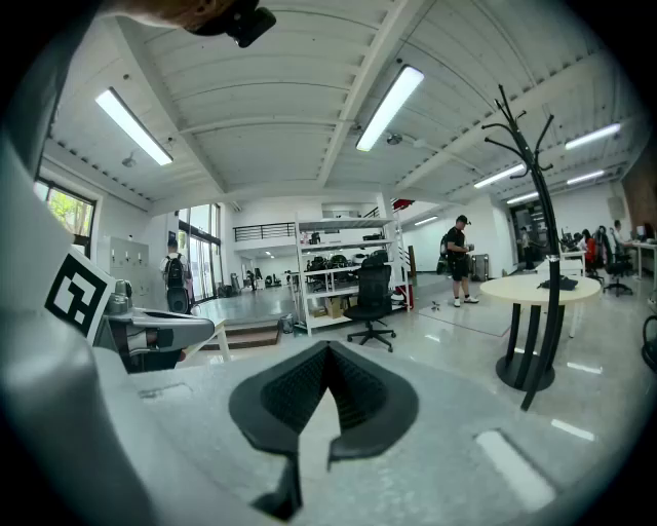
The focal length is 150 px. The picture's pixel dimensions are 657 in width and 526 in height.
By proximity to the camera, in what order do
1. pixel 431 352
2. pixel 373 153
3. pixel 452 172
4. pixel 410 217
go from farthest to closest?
pixel 410 217 → pixel 452 172 → pixel 373 153 → pixel 431 352

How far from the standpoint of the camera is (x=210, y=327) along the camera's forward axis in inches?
6.45

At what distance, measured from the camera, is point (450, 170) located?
267.6 cm

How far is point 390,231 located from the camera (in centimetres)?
320.4

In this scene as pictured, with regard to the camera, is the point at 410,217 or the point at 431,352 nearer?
the point at 431,352

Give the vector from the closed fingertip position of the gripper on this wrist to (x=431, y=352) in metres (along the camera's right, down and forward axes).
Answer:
(1.101, 0.882, 1.279)

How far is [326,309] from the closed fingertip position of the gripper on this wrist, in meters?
2.770

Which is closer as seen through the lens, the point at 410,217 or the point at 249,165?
the point at 249,165

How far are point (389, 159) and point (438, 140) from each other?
933 mm

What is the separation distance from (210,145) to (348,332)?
10.983ft

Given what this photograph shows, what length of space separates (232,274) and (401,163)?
20.722 ft

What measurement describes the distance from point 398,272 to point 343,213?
3.589 m

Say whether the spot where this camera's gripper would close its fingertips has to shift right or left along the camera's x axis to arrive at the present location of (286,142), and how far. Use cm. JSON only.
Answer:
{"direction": "left", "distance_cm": 60.6}

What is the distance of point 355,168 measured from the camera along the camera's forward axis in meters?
2.707

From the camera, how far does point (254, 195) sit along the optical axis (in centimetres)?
270.1

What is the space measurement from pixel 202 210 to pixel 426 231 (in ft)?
27.434

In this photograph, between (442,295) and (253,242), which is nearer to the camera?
(442,295)

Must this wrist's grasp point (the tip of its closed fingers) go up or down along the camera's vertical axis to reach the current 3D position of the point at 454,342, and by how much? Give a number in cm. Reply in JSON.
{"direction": "down", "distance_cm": 83.5}

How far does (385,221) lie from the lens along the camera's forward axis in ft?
9.719

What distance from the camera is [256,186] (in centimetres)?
264.4

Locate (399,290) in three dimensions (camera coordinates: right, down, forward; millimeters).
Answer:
(1388, 477, 2952)

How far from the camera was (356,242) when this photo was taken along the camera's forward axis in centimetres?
278.9

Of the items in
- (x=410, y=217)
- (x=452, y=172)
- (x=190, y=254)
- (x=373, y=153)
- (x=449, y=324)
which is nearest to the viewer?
(x=449, y=324)

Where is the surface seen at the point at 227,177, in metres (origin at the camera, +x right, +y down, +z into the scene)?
(-1.833, -1.587, 2.255)

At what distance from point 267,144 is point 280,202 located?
4.090m

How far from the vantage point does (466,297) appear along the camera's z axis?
2.516m

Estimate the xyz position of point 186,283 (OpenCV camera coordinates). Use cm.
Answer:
(-332.8, 38.4, 283.3)
